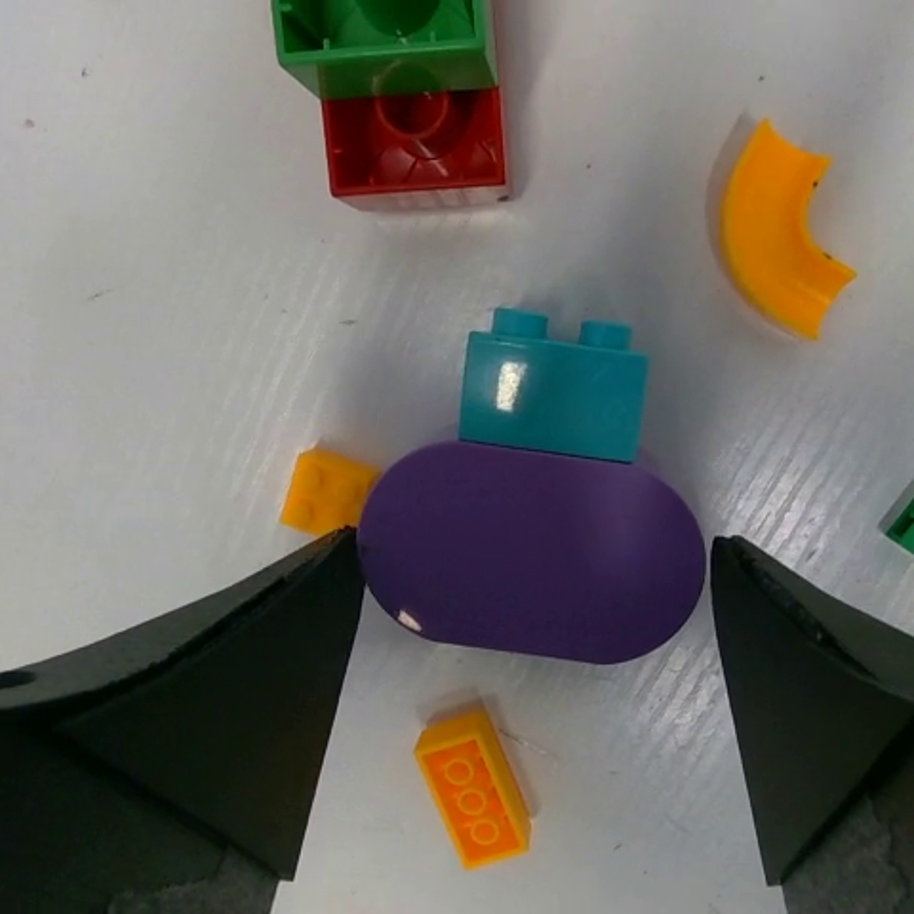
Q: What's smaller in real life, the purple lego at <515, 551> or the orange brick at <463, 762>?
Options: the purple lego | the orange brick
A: the orange brick
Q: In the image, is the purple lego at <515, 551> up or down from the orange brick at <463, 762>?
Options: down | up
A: up
